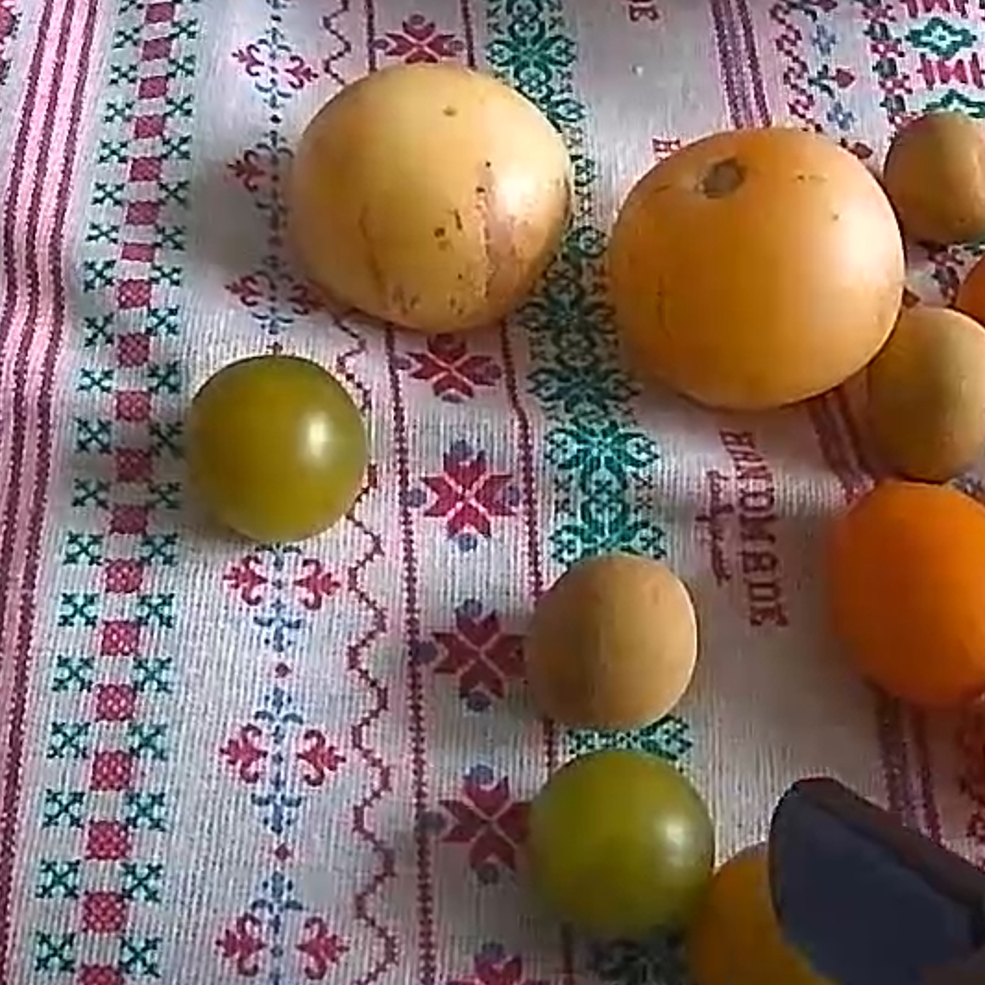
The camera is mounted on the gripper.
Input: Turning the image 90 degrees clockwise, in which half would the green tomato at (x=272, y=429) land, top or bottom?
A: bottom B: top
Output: B
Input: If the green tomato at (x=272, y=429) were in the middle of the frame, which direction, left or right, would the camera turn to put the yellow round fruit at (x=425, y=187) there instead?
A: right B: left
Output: A
